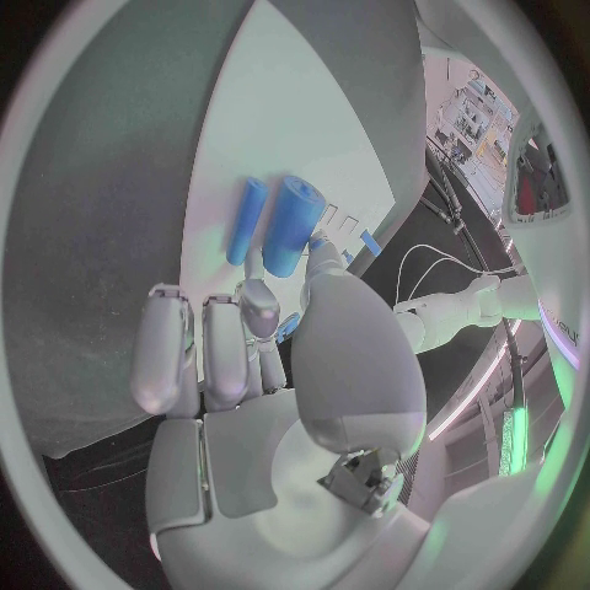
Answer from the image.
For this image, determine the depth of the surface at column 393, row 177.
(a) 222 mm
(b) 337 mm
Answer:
a
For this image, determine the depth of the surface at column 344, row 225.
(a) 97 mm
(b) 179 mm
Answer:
b
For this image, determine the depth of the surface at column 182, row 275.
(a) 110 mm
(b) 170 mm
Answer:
a
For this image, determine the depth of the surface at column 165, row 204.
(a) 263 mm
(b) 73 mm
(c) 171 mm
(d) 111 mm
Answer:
b
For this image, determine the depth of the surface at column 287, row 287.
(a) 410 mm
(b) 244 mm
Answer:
b
